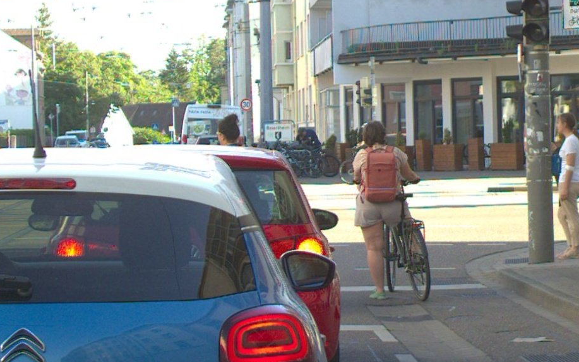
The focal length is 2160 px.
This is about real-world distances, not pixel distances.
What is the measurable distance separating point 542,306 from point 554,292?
1.45 ft

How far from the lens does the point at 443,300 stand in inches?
797

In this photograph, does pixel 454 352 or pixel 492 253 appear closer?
pixel 454 352

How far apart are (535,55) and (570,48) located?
14.2 feet

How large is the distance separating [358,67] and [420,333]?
187ft

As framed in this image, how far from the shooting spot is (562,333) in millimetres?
16573

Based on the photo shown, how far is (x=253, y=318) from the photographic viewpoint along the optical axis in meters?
5.84

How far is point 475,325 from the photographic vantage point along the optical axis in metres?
17.8

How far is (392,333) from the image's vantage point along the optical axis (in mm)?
17055

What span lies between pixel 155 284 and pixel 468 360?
9507mm

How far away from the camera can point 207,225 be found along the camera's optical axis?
19.2 feet

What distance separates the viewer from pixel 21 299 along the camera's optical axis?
560 centimetres

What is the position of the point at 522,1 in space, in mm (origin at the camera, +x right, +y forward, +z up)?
(7991, 73980, 6099)

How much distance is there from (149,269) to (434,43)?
224 feet

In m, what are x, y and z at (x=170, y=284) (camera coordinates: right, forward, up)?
(-0.32, 5.87, -0.28)

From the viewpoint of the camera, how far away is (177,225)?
19.4 ft

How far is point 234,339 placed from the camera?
19.0ft

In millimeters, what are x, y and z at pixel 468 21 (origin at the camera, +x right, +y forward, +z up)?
(6110, 73915, 5435)

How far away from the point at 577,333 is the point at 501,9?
5808 centimetres
